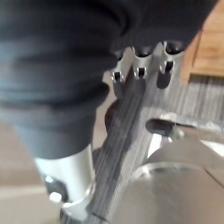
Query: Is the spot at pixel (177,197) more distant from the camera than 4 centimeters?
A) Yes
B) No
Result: A
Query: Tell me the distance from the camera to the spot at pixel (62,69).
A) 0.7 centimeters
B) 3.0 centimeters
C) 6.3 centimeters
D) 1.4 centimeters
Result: C
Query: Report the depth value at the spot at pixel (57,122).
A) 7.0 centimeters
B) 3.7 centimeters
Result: A
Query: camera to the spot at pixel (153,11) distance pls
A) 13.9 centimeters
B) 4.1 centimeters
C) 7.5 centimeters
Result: C
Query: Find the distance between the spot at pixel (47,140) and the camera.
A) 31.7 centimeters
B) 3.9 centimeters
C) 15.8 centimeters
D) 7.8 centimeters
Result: D
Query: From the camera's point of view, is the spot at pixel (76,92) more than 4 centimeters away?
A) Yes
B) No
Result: A
